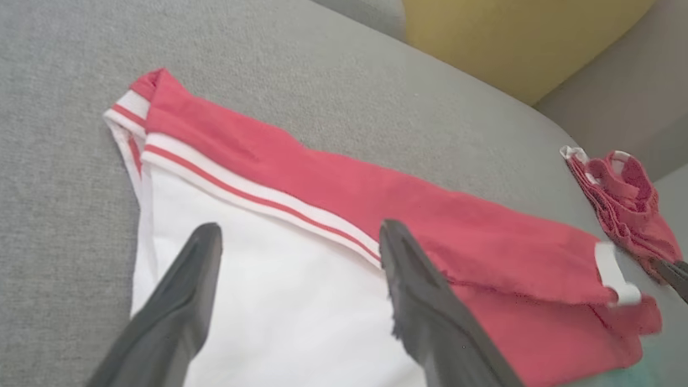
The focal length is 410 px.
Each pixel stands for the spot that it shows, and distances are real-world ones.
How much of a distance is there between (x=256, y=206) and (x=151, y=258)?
57 mm

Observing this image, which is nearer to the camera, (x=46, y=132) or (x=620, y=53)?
(x=46, y=132)

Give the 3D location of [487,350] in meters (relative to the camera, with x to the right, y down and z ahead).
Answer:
(0.024, 0.027, 0.072)

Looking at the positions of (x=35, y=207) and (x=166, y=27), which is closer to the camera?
(x=35, y=207)

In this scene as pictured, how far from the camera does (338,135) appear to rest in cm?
28.8

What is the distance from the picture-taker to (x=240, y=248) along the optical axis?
18.8 cm

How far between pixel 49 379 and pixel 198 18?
23.9cm

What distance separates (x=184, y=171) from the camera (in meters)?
0.185

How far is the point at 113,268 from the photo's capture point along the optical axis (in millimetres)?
156

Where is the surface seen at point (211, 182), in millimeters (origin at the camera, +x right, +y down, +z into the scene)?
(-64, -5, 192)

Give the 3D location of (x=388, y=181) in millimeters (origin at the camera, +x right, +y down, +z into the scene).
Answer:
(28, -8, 271)

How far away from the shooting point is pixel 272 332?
6.99 inches

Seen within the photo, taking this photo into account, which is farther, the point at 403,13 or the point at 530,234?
the point at 403,13

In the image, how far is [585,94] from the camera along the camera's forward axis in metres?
0.842

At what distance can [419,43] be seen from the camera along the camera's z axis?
0.762 m

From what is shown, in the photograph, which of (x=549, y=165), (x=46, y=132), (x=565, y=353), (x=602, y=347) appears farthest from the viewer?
(x=549, y=165)

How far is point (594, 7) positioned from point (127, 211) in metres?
0.784

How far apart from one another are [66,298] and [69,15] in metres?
0.162

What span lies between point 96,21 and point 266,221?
0.500ft

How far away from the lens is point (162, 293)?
78 millimetres

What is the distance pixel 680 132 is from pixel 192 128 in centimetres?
89.3

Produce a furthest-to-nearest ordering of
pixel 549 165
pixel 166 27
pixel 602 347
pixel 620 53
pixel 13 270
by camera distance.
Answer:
pixel 620 53 → pixel 549 165 → pixel 602 347 → pixel 166 27 → pixel 13 270

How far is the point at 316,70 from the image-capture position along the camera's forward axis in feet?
1.057
